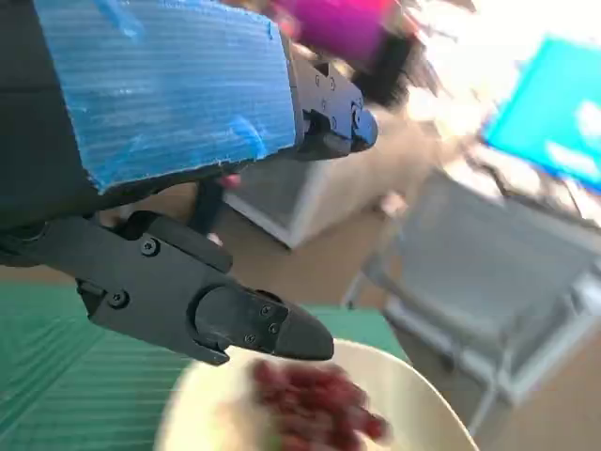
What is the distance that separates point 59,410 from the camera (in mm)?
251

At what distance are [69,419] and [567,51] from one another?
1.493 metres

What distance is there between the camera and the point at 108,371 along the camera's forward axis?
0.946 feet

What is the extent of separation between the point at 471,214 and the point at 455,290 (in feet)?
0.784

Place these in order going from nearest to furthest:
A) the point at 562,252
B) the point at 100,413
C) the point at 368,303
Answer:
the point at 100,413, the point at 562,252, the point at 368,303

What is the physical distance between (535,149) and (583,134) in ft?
0.439

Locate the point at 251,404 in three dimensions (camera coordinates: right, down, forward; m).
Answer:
(-0.036, 0.131, 0.271)

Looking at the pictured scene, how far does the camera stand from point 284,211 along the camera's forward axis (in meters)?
2.086

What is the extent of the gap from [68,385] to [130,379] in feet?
0.138

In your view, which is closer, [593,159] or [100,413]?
[100,413]

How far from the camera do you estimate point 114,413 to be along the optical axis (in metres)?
0.264

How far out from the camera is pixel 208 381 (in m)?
0.238

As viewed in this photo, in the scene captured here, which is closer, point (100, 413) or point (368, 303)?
point (100, 413)

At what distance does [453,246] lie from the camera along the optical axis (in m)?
1.048

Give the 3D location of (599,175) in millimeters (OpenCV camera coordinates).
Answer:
(971, -170, 1179)

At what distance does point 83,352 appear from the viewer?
0.294 metres

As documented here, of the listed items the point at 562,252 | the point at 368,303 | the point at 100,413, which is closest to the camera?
the point at 100,413

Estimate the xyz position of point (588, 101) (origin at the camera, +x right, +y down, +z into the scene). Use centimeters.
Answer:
(90.4, -39.4, 114.0)

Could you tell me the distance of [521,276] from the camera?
980 mm

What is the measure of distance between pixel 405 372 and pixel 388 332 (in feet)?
0.451

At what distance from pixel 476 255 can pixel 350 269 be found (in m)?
1.203

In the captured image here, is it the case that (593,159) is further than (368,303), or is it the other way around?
(368,303)

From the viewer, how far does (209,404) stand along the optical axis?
0.237m
